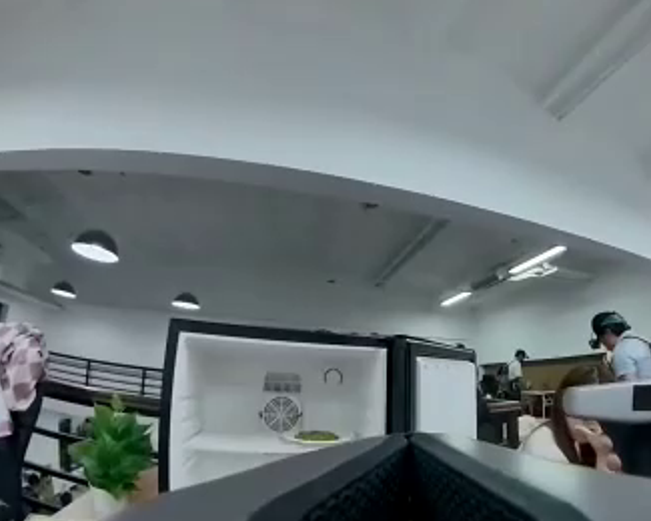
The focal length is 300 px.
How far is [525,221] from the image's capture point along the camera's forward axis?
1.731m

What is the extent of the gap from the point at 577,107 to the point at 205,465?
3.444m

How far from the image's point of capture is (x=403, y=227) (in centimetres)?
367.7

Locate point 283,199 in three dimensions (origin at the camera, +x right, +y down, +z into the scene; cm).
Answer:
(-46.6, -66.4, 337.0)

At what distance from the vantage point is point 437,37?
2036 mm

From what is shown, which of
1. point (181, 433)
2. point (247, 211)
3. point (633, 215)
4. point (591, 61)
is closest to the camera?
point (181, 433)

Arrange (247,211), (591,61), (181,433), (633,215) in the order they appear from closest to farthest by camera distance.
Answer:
1. (181,433)
2. (591,61)
3. (633,215)
4. (247,211)

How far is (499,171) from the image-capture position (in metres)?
1.836

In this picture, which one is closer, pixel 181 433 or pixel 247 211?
pixel 181 433

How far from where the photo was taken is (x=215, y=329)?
534 millimetres

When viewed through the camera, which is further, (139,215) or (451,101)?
(139,215)

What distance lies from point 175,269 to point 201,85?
3.925 meters

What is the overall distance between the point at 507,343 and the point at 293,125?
4.778 m

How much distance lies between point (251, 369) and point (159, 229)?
412.0cm

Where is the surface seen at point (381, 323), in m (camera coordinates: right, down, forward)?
(0.921, 1.070, 4.979)

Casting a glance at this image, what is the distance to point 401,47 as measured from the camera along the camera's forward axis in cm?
210.7

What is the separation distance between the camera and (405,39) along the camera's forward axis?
84.38 inches

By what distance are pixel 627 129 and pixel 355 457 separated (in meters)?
3.771

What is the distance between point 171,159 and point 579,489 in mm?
1905

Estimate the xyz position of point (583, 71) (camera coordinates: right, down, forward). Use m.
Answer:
(1.998, -1.665, 1.698)

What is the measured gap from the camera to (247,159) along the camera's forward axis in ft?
5.239

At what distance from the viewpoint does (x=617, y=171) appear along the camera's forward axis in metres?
2.140
